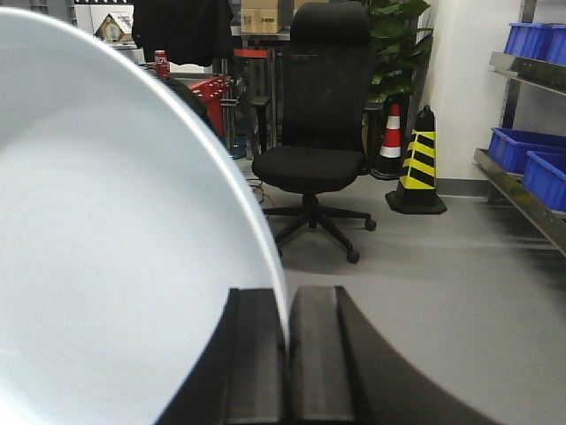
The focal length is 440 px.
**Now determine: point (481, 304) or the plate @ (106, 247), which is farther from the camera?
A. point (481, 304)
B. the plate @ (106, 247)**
A. point (481, 304)

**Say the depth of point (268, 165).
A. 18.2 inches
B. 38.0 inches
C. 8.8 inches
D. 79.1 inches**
D. 79.1 inches

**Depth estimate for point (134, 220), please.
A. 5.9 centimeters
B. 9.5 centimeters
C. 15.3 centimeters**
C. 15.3 centimeters

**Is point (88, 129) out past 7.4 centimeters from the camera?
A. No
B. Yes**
B. Yes

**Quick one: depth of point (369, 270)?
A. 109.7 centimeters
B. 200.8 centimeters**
B. 200.8 centimeters

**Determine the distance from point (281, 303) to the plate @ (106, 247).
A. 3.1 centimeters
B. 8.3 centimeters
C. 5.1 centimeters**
B. 8.3 centimeters

